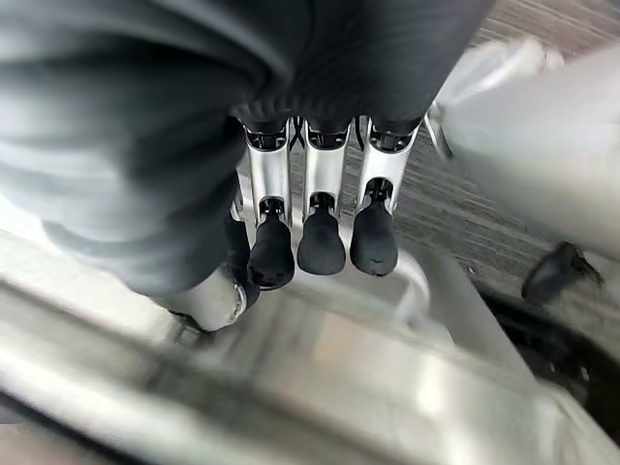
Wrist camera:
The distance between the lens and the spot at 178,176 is 5.0 cm.
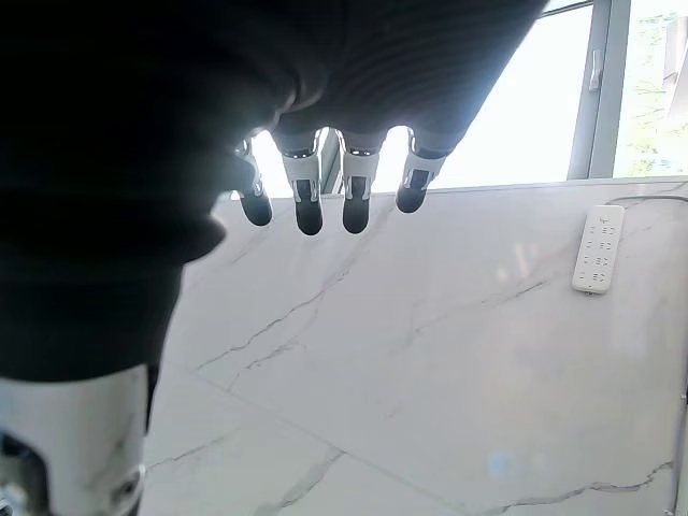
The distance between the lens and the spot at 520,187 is 93.5 cm.
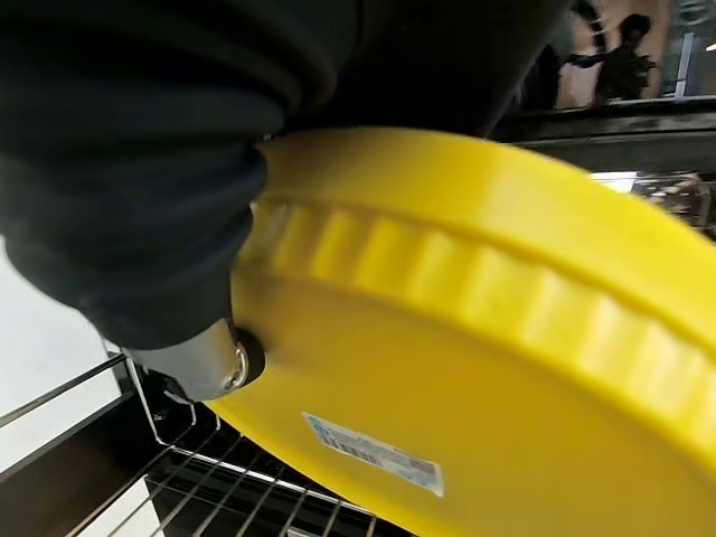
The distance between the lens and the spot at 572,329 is 6.1 cm.
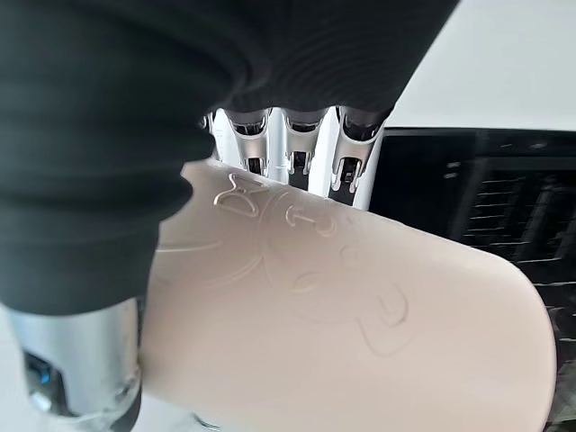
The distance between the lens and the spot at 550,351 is 8.8 cm.
